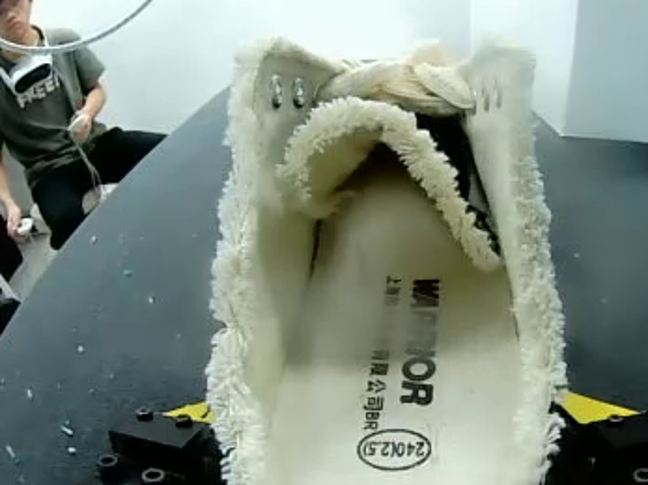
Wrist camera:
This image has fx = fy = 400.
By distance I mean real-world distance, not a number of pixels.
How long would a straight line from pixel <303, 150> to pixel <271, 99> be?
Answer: Approx. 19 millimeters.
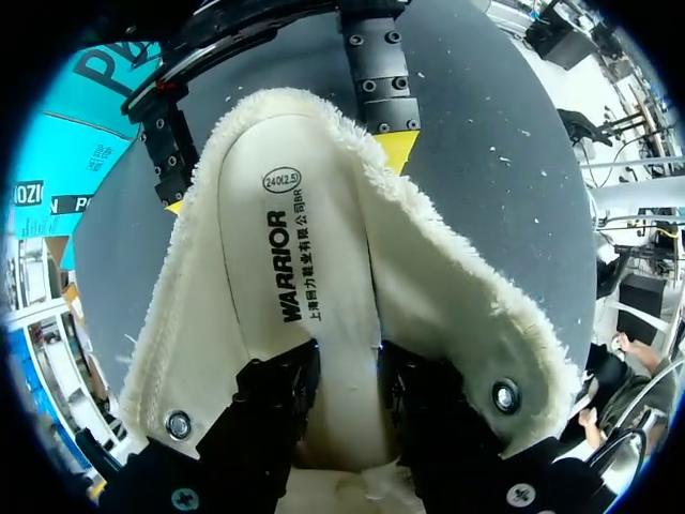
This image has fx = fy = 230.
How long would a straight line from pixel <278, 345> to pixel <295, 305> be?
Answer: Approx. 24 millimeters.
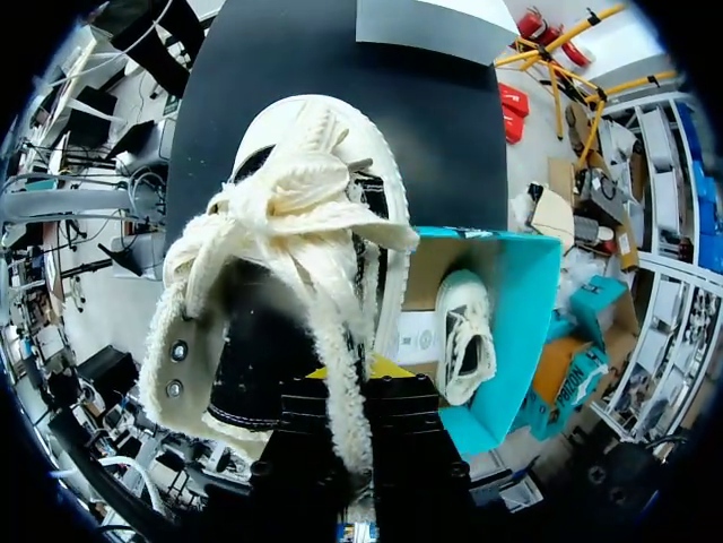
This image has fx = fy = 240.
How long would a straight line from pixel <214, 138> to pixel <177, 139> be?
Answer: Approx. 105 millimeters.
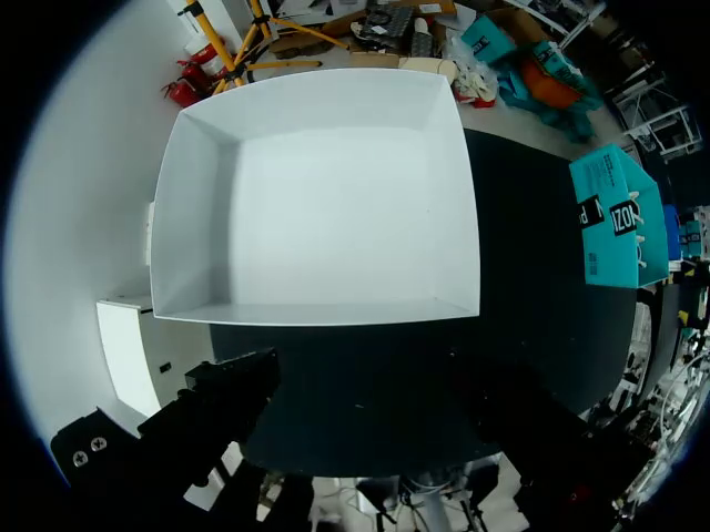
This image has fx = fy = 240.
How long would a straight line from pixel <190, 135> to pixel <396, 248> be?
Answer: Approx. 379 millimeters.
